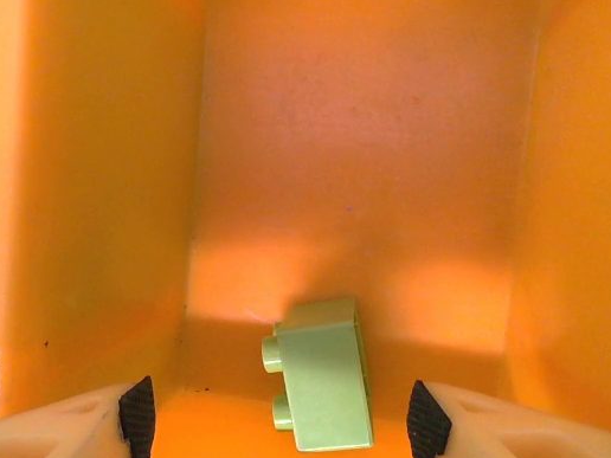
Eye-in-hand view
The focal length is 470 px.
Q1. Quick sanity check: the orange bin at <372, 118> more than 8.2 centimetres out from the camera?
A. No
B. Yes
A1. B

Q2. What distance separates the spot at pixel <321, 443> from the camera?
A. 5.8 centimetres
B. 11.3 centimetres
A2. B

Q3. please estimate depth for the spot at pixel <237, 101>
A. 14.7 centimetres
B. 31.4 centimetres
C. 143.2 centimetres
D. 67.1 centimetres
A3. A

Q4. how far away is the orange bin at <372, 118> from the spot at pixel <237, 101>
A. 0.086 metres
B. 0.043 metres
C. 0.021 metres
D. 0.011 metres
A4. B

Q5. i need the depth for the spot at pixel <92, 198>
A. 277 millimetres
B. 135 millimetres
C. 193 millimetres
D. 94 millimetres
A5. D

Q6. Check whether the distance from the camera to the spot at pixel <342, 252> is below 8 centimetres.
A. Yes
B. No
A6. B

